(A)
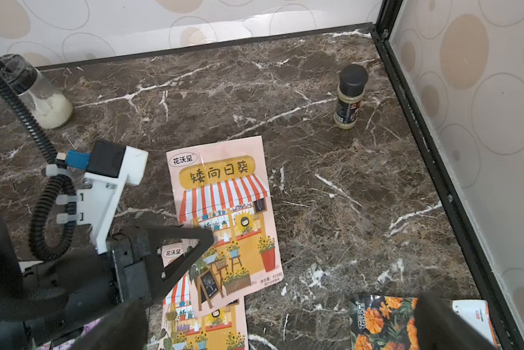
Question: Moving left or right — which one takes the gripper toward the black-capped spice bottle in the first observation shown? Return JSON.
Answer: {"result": "right"}

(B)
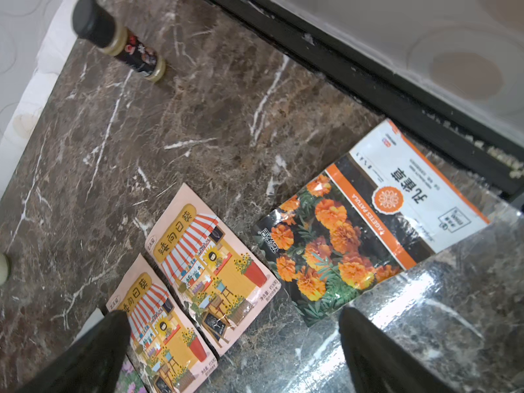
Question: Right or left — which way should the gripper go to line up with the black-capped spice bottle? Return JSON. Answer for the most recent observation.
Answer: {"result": "left"}

